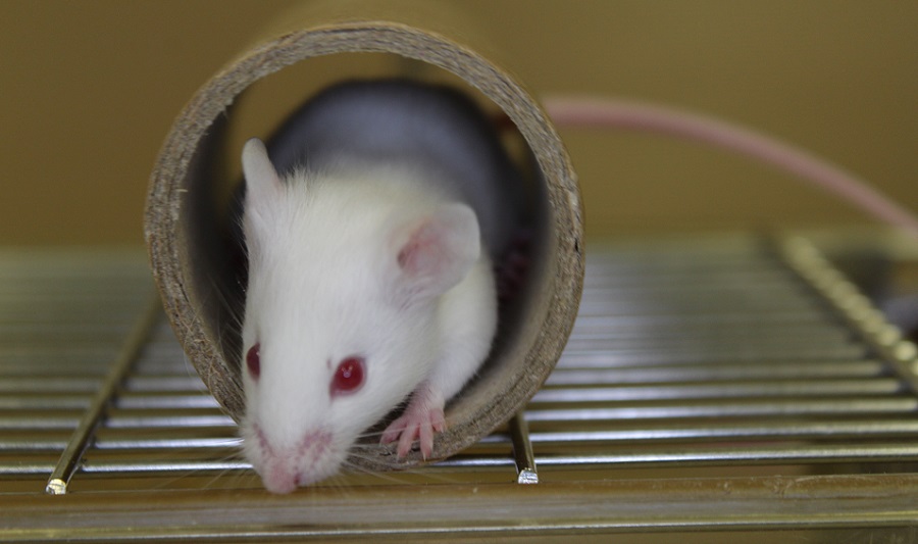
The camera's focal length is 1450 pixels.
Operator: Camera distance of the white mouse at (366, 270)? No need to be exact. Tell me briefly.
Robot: In this image, the depth of the white mouse at (366, 270) is roughly 17 cm.
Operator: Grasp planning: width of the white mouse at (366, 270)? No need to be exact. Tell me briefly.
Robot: To fit around the white mouse at (366, 270), the fingers should spread 3 cm.
